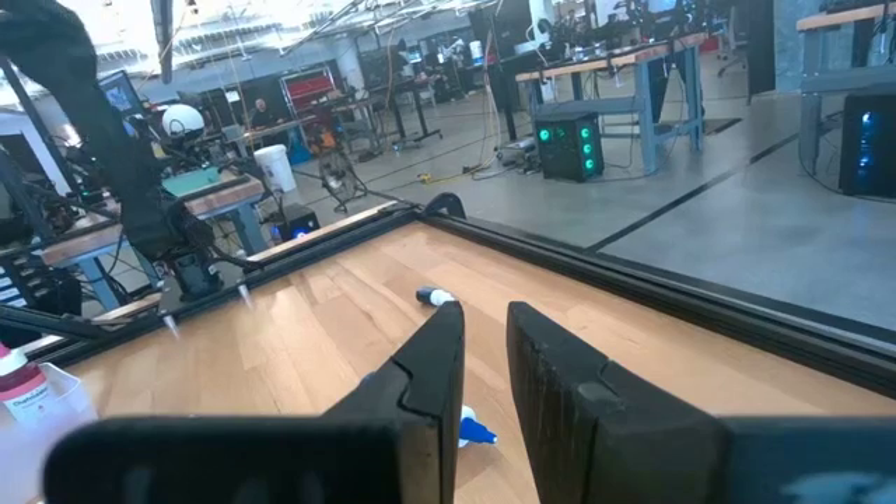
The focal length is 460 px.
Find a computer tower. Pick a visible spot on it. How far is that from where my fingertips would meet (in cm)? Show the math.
Where the fingertips would meet: pixel (490, 330), depth ~ 10.9 cm
Computer tower: pixel (567, 130), depth ~ 334.1 cm
Ahead = object depth - fingertip depth = 334.1 - 10.9 = 323.2 cm
Right of the fingertips ~ 88.2 cm
Down from the fingertips ~ -91.1 cm
Total distance = sqrt(ahead**2 + right**2 + down**2) = sqrt(323.2**2 + 88.2**2 + (-91.1)**2) = 347.2 cm
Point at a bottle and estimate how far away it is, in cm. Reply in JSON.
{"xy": [25, 392], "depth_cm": 43.8}
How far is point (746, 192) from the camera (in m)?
2.552
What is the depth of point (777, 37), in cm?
351.6
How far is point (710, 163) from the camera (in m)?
3.101
